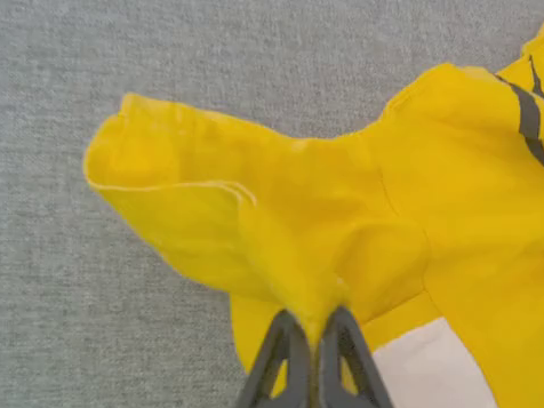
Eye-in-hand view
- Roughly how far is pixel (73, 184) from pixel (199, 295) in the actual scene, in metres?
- approximately 0.047 metres
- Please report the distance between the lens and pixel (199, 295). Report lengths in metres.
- approximately 0.164 metres
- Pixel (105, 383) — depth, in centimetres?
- approximately 15.1 centimetres
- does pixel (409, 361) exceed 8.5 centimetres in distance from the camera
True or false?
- true
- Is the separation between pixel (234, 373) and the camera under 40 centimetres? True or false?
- true
